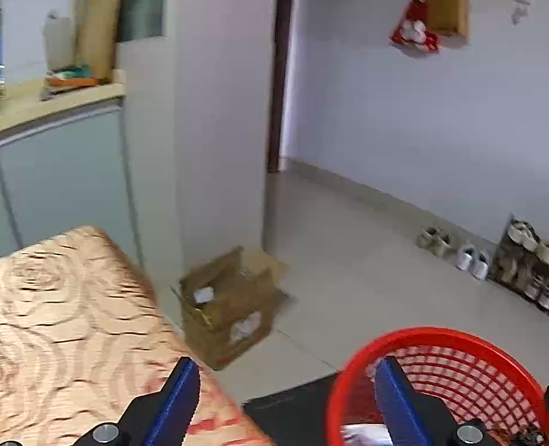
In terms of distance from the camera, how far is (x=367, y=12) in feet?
5.63

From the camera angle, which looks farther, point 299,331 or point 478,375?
point 299,331

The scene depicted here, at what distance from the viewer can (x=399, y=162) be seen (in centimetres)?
193.4

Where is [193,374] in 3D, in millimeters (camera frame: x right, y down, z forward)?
(-26, 47, 103)

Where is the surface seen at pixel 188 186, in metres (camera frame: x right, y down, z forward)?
(-0.220, -0.097, 0.896)

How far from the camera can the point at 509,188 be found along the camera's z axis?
1516 mm

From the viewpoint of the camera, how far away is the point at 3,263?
32.8cm

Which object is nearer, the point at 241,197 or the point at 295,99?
the point at 241,197

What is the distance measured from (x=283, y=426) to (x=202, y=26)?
0.80m

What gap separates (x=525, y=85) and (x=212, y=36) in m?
1.44

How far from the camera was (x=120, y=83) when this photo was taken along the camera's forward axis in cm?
88.9

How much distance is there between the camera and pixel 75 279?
31.6cm

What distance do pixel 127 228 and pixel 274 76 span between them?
1478mm

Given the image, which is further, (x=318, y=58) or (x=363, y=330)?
(x=318, y=58)

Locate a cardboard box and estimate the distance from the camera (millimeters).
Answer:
(227, 304), 958 millimeters

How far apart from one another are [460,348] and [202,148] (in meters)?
0.76

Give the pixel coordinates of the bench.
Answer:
[66, 321]

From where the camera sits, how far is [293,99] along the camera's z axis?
2291mm

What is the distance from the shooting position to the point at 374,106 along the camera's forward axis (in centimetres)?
191.9
